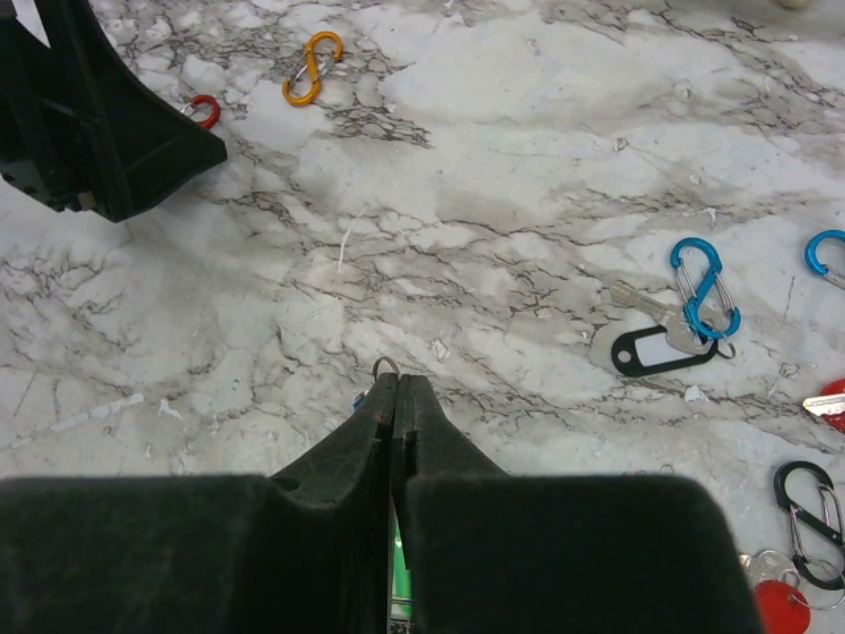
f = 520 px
Which direction in the image, down or up, should the blue clip seen at (x=693, y=297) be moved toward the red clip seen at (x=198, y=99)?
a) up
b) down
a)

Should the blue clip seen at (x=693, y=297) go left or right if it is to be horizontally centred in this photo?
a) right
b) left
b)

Does the red clip seen at (x=198, y=99) need to be pushed right or left to be horizontally centred in the photo?
a) left
b) right
b)

Based on the image, is the blue clip seen at (x=693, y=297) less than 0.04 metres across?
a) No
b) Yes
b)

